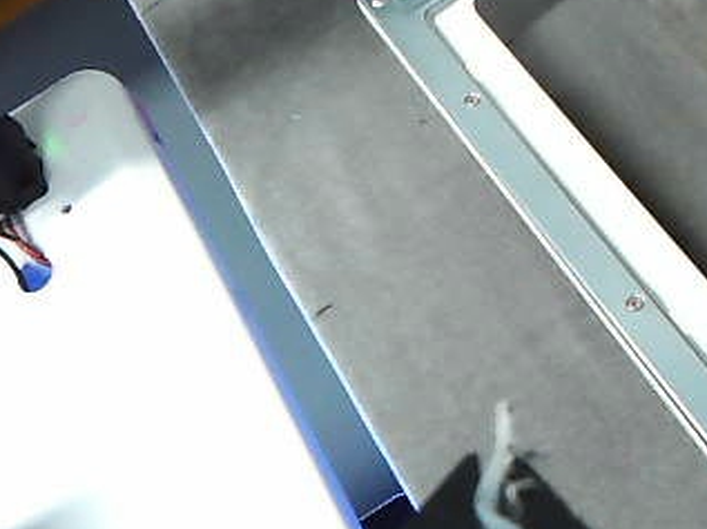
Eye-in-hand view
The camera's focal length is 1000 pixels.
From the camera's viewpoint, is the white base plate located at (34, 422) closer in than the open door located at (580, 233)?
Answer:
no
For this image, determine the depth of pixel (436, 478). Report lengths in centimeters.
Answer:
~41.5 centimeters
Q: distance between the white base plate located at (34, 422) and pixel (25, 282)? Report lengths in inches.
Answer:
~2.8 inches
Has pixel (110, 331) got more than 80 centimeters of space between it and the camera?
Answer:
no
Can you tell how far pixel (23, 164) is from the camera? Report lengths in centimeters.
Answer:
~53.8 centimeters
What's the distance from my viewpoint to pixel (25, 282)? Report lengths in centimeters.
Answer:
~52.5 centimeters
